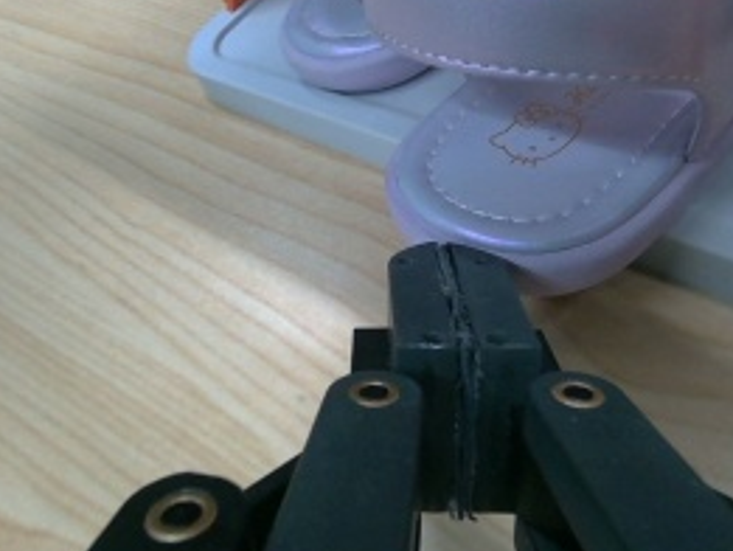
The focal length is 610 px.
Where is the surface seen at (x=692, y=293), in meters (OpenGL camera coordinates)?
(0.063, -0.004, -0.116)

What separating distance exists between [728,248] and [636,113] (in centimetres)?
3.1

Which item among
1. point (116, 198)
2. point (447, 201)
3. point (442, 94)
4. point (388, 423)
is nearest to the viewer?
point (388, 423)

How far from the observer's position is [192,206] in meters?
0.177

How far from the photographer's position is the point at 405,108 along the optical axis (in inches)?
6.17

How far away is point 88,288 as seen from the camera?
172 mm

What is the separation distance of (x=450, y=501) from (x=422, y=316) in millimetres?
25

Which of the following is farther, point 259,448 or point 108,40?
point 108,40

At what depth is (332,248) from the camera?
152 millimetres

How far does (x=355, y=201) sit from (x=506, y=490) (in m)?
0.094

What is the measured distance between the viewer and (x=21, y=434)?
0.497ft

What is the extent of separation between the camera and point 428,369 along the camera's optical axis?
0.256 ft

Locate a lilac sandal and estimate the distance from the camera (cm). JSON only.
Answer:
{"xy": [560, 184], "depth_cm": 11.6}

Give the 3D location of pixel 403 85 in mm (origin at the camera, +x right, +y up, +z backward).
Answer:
(10, 51, -162)

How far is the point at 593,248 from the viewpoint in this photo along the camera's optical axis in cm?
10.9

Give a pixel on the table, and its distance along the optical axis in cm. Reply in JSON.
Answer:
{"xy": [7, 268], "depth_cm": 18.9}

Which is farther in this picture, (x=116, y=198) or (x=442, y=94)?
(x=116, y=198)

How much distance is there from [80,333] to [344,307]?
0.075 meters

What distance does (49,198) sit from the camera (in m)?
0.202
